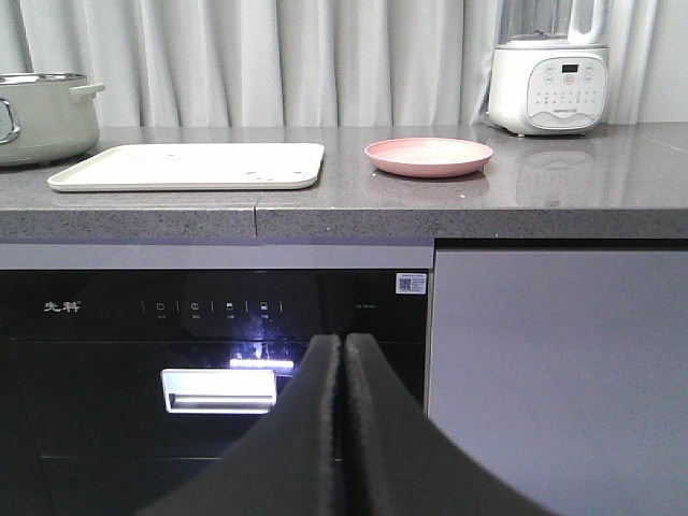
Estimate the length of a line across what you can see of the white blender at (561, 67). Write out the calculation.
True size ~ 21.1 cm
Endpoints: (492, 67), (606, 67)
Size in pixels = 606 - 492 = 114 px
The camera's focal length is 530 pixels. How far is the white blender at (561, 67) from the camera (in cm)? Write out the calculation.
Distance = focal length * true size / size in pixels = 530 * 21.1 / 114 = 98.1 cm
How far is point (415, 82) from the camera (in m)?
1.224
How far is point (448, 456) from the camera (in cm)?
7.2
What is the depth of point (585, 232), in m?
0.650
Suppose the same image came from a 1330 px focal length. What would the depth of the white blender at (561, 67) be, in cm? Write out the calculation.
Distance = focal length * true size / size in pixels = 1330 * 21.1 / 114 = 246.2 cm
